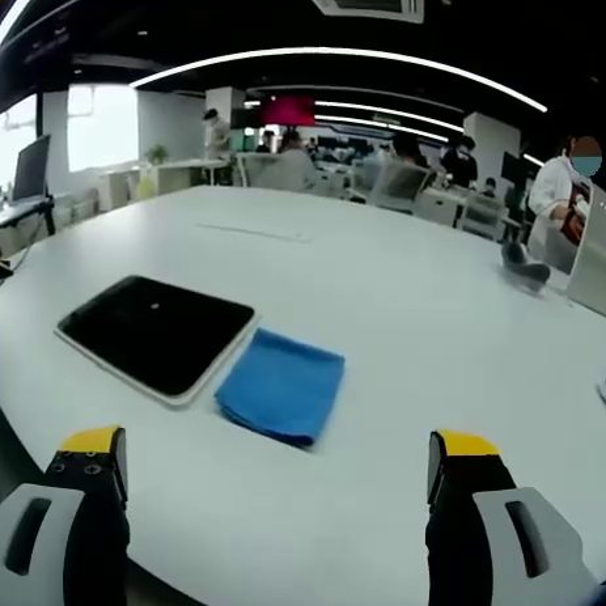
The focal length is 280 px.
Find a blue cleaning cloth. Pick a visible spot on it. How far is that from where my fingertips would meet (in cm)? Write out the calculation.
Where the fingertips would meet: pixel (289, 419), depth: about 12.8 cm
Blue cleaning cloth: pixel (279, 390), depth: about 22.7 cm
Forward = object depth - fingertip depth = 22.7 - 12.8 = 9.9 cm
Right of the fingertips: about -0.1 cm
Down from the fingertips: about 1.6 cm
Total distance = sqrt(forward^2 + right^2 + down^2) = sqrt(9.9^2 + (-0.1)^2 + 1.6^2) = 10.0 cm
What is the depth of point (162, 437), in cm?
18.8
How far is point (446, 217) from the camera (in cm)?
234.7
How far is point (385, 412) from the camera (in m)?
0.215
